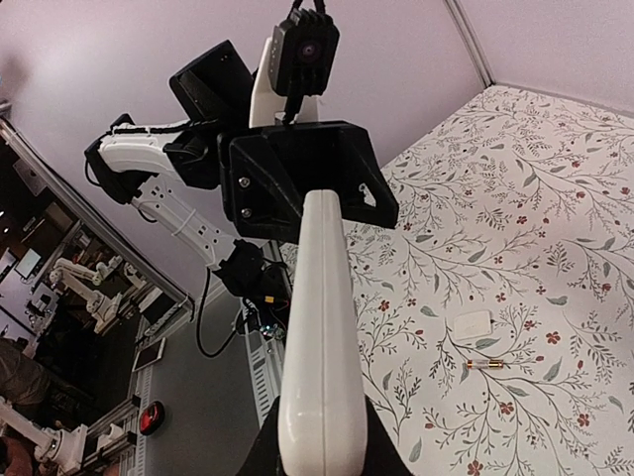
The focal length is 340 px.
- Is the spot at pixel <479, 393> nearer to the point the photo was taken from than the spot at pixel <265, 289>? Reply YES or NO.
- YES.
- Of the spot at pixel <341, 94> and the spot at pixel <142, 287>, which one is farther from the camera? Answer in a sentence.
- Comparing the spot at pixel <142, 287> with the spot at pixel <341, 94>, the object at greater depth is the spot at pixel <142, 287>.
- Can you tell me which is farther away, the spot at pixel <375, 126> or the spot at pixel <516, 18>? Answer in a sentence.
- Of the spot at pixel <375, 126> and the spot at pixel <516, 18>, the one farther from the camera is the spot at pixel <375, 126>.
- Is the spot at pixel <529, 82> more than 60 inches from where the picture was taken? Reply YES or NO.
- NO.
